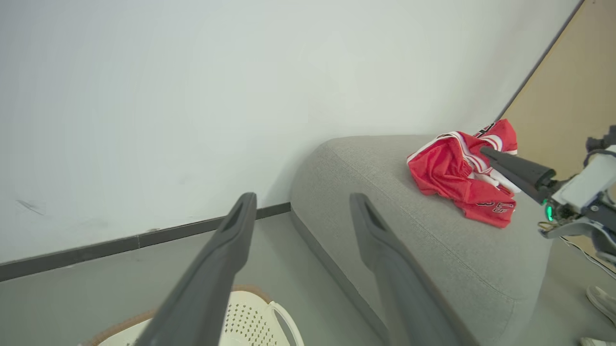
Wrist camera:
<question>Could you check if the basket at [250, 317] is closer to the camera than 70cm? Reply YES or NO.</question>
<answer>YES</answer>
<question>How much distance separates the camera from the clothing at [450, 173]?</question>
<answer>45.2cm</answer>
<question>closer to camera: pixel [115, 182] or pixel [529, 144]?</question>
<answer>pixel [115, 182]</answer>
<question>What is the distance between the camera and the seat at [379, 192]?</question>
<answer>48.6cm</answer>
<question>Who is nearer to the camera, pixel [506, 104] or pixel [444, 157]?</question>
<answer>pixel [444, 157]</answer>
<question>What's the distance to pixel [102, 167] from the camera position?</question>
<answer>39.5cm</answer>
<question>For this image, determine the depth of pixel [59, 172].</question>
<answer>36.0cm</answer>
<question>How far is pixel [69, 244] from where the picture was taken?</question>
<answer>44.3cm</answer>
